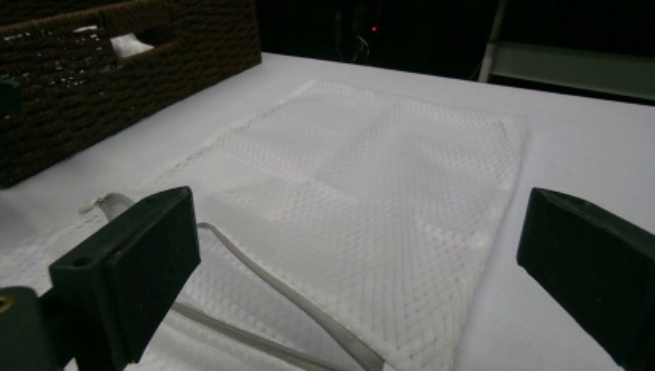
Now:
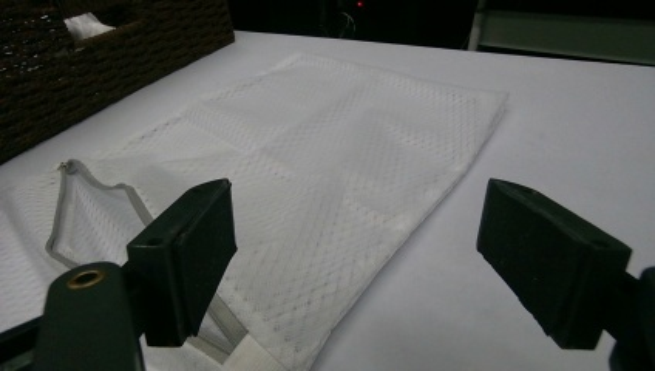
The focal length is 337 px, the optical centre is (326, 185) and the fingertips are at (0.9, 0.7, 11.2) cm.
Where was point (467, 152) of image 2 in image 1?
[510, 171]
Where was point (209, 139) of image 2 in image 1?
[250, 168]
